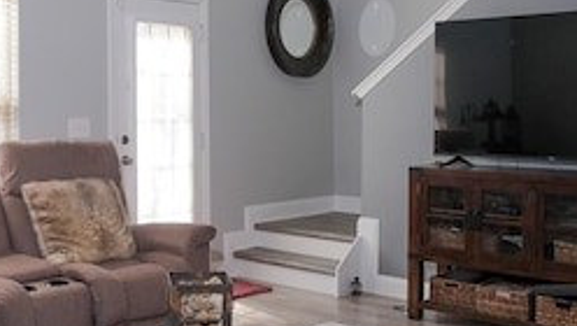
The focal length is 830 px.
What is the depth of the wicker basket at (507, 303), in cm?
437.5
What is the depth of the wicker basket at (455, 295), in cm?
458.2
